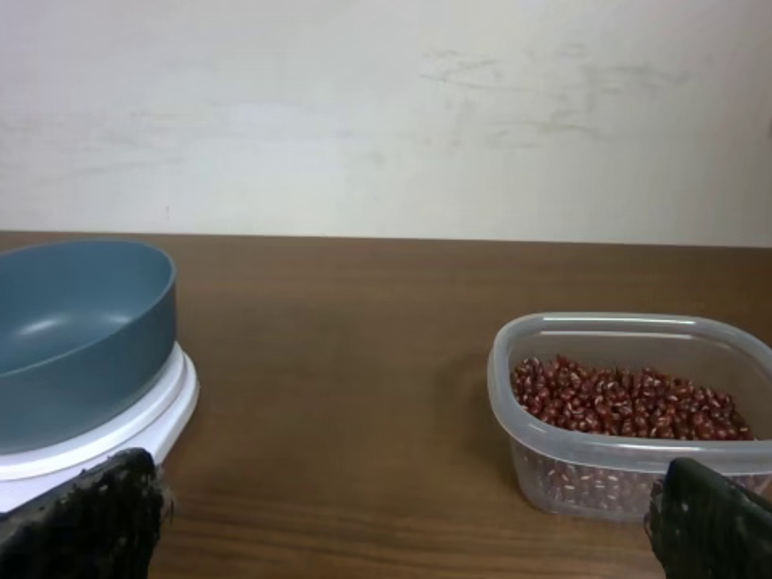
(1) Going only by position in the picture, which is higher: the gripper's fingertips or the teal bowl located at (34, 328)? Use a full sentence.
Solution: The teal bowl located at (34, 328) is higher in the picture.
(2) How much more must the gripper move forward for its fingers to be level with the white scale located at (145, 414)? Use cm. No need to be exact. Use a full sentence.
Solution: Ignoring sideways offset, the white scale located at (145, 414) is ahead of the fingertips along the gripper's pointing direction by 18 centimeters.
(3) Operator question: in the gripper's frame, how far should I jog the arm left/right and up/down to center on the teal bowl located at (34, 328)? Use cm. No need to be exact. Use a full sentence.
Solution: To center the teal bowl located at (34, 328) on the tool axis, the gripper moves 27 centimeters to the left and 11 centimeters down.
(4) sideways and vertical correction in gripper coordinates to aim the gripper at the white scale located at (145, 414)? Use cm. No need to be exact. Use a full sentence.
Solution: The in-plane displacement from the gripper axis to the white scale located at (145, 414) amounts to 16 centimeters to the left and 13 centimeters down.
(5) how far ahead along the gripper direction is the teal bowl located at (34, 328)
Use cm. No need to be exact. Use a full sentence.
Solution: The axial distance from the jaws to the teal bowl located at (34, 328) is 25 centimeters.
